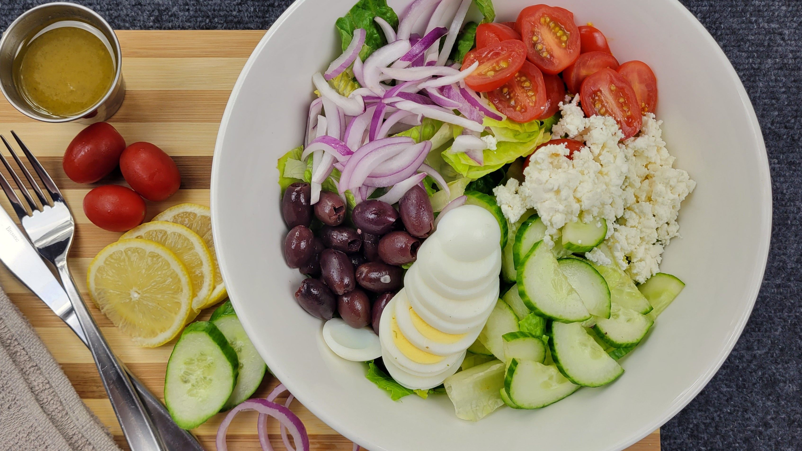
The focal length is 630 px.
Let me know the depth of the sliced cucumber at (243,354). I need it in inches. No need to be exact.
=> Approximately 12 in.
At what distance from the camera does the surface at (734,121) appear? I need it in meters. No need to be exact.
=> Roughly 0.27 m from the viewpoint.
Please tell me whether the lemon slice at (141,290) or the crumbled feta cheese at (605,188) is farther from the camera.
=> That's the lemon slice.
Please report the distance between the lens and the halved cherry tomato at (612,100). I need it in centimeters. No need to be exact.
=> The depth is 28 cm.
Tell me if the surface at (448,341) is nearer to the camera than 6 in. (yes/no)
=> No
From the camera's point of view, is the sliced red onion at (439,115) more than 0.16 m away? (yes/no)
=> Yes
